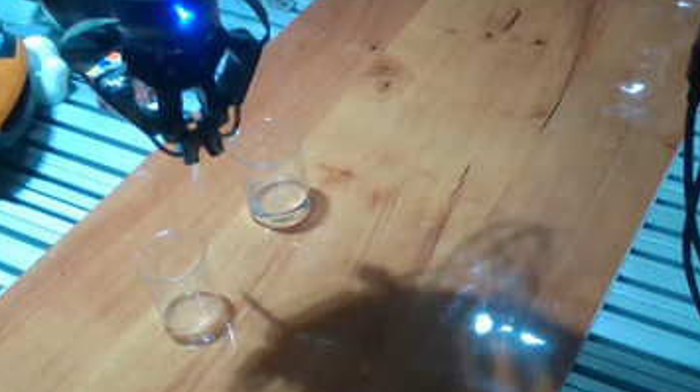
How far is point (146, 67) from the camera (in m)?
0.695
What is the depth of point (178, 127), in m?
0.746
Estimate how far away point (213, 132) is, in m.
0.772
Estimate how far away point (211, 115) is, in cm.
75.7
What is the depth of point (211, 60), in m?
0.722
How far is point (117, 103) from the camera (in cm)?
70.1
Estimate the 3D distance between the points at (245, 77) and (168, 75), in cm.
7.0
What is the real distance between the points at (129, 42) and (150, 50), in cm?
1.9
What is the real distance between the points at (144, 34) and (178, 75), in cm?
5.2
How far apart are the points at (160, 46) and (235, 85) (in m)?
0.093
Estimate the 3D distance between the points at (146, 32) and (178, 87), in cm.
6.5
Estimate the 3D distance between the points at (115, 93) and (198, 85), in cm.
6.7
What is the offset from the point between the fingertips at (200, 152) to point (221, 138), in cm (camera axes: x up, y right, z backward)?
1.1, 2.0, 0.6
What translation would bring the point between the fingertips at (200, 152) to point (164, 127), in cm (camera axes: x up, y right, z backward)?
1.4, -1.7, 4.7
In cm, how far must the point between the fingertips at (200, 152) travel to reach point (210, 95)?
7.2
